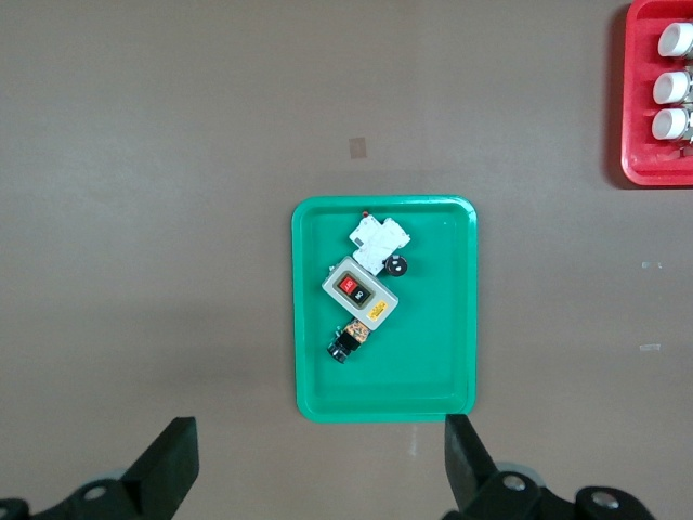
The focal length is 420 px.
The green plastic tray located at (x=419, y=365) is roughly 26.0 cm across.
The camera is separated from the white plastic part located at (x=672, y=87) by 56.9 cm.
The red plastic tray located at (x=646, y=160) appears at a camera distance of 60.9 cm.
